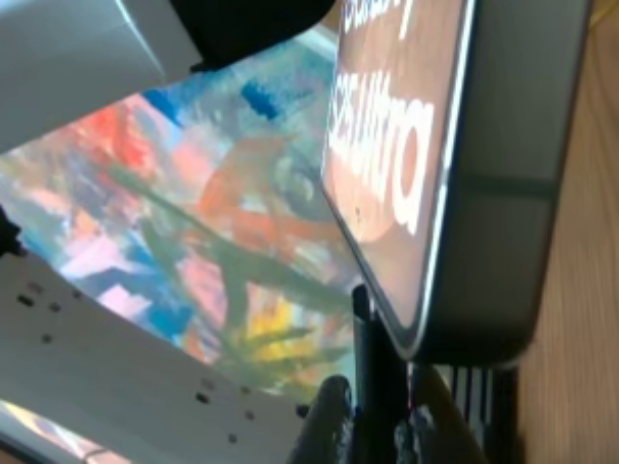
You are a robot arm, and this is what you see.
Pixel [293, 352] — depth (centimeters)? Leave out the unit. 138.0
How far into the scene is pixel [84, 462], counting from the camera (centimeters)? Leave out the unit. 160.7
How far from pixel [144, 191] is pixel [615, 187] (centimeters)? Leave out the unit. 82.2
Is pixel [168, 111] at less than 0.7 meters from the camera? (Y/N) N
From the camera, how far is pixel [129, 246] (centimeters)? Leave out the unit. 127.2
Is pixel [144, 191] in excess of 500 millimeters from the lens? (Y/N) Y
